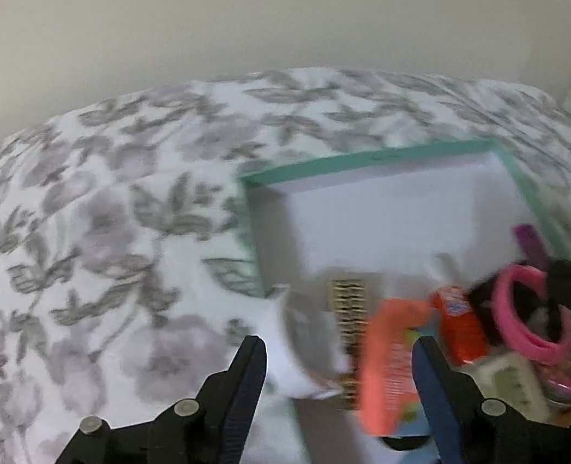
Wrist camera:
<question>Compute the depth of point (410, 113) in camera coordinates. Answer in millimetres.</question>
<answer>316</answer>
<question>Report the depth difference of point (427, 42) with respect to point (432, 193). Answer in millimetres.</question>
<answer>85</answer>
<question>From the viewpoint of this shot, is point (97, 298) under 400 millimeters away? Yes or no?</question>
<answer>yes</answer>
